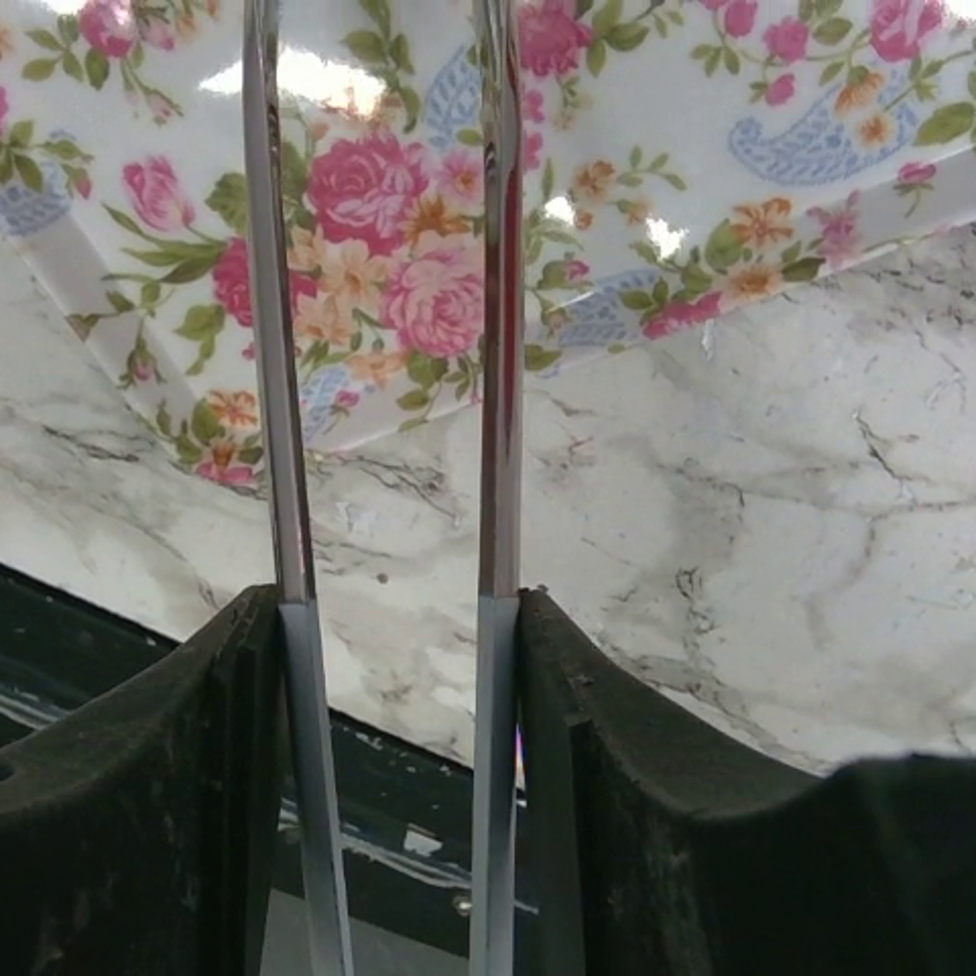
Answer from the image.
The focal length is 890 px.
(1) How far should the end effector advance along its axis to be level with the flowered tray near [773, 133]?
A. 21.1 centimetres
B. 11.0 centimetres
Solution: B.
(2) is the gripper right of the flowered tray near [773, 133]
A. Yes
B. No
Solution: B.
